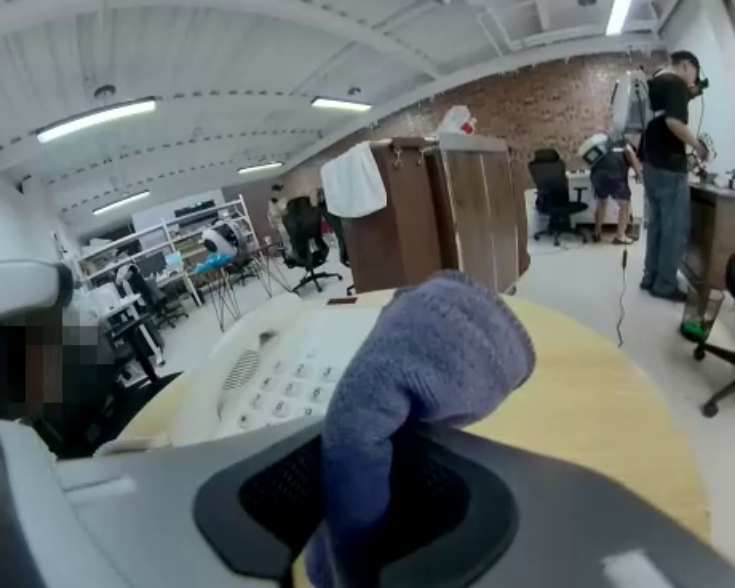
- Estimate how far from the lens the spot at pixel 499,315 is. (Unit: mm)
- approx. 90 mm
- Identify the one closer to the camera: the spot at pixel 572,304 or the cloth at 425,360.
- the cloth at 425,360
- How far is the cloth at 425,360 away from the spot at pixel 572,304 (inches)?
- approx. 71.6 in
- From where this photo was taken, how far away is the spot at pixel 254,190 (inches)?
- approx. 191.5 in
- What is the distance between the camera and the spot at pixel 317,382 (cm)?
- approx. 18.5 cm
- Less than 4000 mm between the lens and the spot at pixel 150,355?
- yes
